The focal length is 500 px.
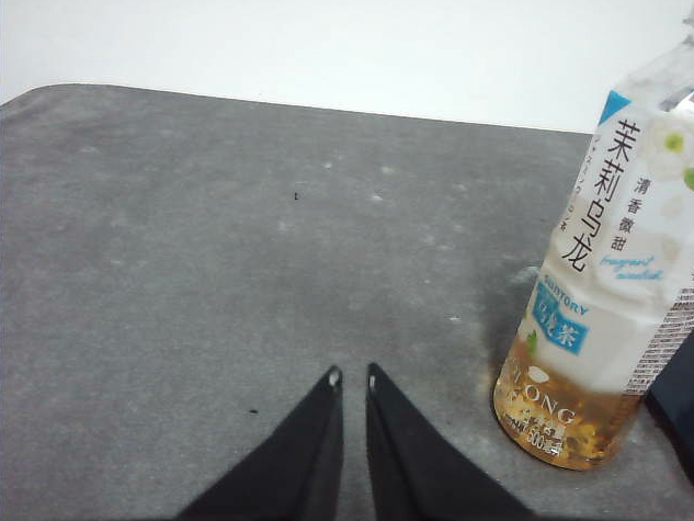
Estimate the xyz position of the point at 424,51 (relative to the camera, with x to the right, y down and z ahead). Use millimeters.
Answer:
(101, -273, 649)

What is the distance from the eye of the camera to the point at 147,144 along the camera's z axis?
20.68 inches

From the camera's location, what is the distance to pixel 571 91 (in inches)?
26.69

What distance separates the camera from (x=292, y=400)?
0.866 ft

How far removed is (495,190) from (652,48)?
1.127 feet

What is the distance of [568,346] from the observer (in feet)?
0.710

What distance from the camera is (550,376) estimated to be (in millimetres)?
229

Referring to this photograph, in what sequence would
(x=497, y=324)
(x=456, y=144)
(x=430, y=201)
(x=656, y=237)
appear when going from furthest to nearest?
(x=456, y=144) > (x=430, y=201) > (x=497, y=324) > (x=656, y=237)

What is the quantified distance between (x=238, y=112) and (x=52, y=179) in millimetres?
263

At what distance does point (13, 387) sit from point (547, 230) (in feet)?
1.360

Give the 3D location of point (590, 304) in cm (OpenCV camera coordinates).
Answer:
(9.9, 1.8, 20.2)

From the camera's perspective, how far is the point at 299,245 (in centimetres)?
39.2

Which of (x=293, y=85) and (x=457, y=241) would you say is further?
(x=293, y=85)

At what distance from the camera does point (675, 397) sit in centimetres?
28.6

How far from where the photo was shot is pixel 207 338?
29.6cm

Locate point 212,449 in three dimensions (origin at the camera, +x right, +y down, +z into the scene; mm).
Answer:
(-63, 89, 236)

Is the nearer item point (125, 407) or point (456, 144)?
point (125, 407)

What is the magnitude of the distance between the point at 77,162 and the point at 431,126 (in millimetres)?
430

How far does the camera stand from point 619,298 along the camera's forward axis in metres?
0.198

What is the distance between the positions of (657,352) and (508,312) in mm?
143

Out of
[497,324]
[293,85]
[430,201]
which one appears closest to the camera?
[497,324]

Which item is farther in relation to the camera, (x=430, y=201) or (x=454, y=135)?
(x=454, y=135)

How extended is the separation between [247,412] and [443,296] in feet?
0.540
